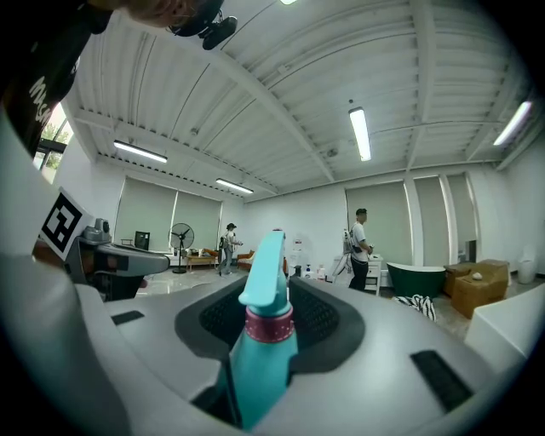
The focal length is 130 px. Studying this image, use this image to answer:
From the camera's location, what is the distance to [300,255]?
335.0 centimetres

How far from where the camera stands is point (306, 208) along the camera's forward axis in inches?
149.60

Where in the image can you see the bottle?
(266, 341)

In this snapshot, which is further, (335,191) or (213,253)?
(213,253)

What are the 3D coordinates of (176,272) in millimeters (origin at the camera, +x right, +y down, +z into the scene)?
(-2704, 1581, 2938)

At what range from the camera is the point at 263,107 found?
4.808 ft

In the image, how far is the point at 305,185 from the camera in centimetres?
372.6

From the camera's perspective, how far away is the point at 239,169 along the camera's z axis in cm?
315.2

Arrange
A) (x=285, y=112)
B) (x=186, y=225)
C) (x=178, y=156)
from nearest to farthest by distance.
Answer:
(x=285, y=112) < (x=178, y=156) < (x=186, y=225)

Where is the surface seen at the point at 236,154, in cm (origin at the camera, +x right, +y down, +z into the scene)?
(-79.4, -132.9, 256.7)

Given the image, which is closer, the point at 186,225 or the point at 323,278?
the point at 323,278

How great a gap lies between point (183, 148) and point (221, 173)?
1363 millimetres

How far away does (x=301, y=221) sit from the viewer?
3.83 metres

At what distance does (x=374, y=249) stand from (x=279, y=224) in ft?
9.40

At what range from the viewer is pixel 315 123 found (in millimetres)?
1696

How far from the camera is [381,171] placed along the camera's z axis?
7.861ft

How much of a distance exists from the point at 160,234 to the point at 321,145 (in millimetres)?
4975

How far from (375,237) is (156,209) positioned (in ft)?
20.39
